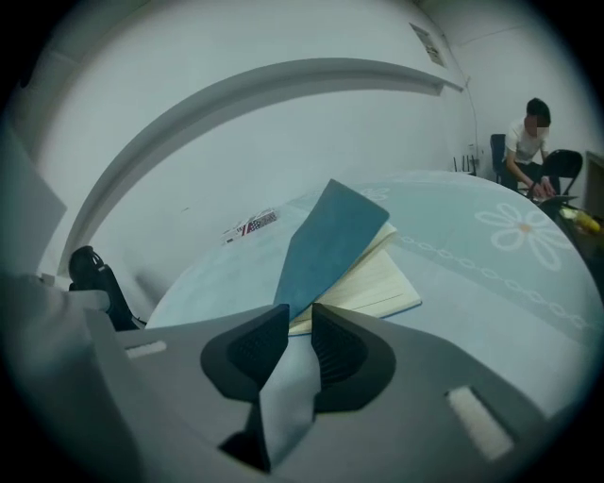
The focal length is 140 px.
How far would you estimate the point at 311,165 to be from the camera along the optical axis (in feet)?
2.701

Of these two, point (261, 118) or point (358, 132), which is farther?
point (358, 132)

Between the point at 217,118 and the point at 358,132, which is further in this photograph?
the point at 358,132

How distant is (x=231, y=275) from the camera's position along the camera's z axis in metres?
0.287

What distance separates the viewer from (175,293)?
310mm

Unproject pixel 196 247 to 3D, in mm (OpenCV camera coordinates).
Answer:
(-696, 67, 812)

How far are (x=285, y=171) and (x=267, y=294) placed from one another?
77.2cm

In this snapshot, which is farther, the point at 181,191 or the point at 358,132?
the point at 358,132

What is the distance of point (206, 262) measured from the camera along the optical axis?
1.436 feet

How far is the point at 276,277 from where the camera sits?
0.226 metres

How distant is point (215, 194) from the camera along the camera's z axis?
2.455 feet

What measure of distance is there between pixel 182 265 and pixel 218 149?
2.643 ft

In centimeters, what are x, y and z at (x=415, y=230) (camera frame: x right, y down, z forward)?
(17.9, -1.1, 19.2)

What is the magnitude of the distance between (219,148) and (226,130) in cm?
11.3

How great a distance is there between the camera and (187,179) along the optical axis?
2.224 ft

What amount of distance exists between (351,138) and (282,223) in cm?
80.6

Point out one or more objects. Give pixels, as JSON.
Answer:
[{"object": "cover", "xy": [330, 241]}, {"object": "seated person", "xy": [529, 141]}, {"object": "cream pages", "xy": [373, 284]}]

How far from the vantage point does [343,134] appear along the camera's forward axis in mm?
797
